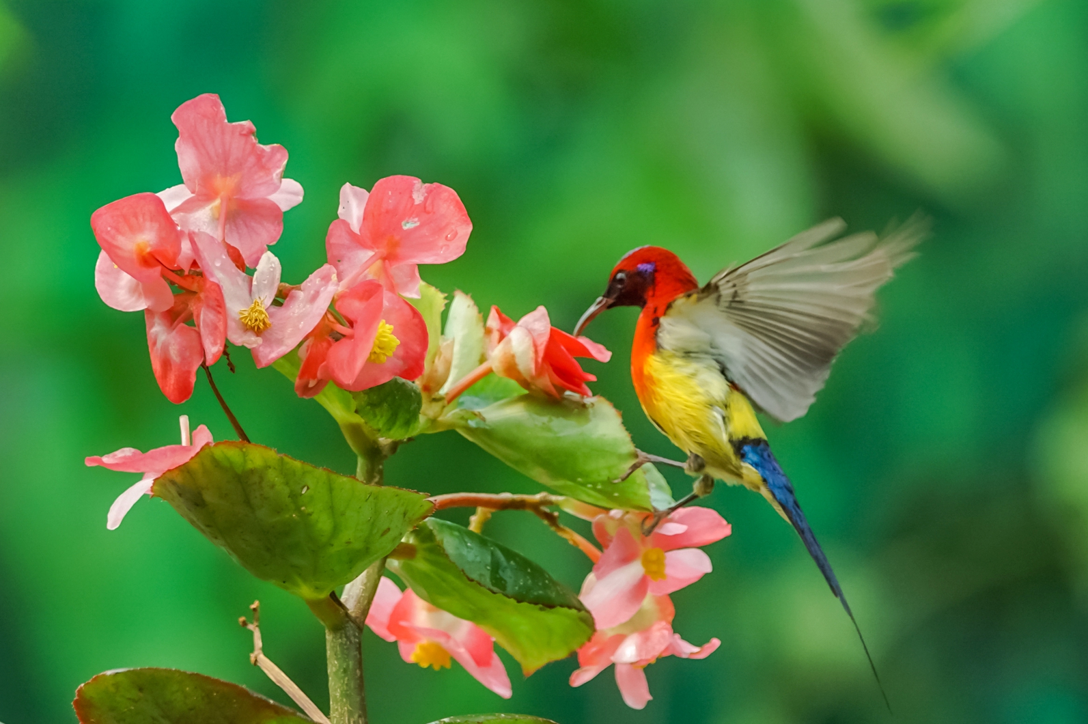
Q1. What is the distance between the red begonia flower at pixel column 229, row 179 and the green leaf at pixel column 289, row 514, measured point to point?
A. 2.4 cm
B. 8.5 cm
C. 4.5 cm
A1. B. 8.5 cm

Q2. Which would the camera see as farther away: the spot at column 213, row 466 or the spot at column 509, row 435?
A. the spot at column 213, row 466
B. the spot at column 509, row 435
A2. B. the spot at column 509, row 435

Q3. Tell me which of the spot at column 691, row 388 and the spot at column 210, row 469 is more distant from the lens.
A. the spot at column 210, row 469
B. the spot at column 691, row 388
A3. B. the spot at column 691, row 388

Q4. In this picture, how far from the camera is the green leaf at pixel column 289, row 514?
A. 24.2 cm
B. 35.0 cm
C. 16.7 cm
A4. B. 35.0 cm

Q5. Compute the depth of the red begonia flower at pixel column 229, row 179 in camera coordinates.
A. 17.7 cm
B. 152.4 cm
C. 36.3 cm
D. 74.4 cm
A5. C. 36.3 cm

